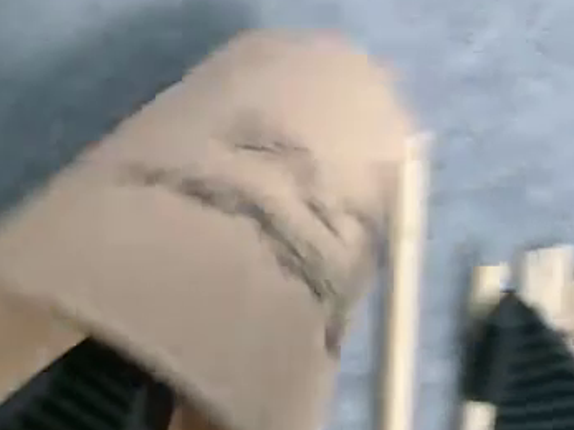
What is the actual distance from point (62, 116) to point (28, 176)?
0.057 feet

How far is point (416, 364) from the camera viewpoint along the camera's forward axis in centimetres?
19.6

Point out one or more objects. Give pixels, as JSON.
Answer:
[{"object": "paper cup", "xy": [204, 243]}]

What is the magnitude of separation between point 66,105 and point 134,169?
0.072 metres

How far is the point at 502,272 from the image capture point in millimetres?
205

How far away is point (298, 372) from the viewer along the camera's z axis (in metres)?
0.122

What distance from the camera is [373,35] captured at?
212 mm

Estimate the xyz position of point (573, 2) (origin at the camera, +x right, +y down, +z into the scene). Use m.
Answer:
(0.087, -0.065, 0.228)

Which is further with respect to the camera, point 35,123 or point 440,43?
point 440,43

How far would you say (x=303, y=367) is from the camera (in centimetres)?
12.3

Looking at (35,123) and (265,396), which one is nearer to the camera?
(265,396)

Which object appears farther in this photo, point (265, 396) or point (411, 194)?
point (411, 194)

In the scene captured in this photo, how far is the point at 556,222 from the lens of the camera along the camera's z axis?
21.2 cm

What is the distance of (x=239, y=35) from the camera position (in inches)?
7.98

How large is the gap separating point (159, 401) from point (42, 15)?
124mm

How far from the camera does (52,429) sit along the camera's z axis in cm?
9.2

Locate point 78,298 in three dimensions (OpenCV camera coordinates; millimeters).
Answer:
(-29, 12, 104)

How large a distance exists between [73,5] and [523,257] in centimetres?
13.9
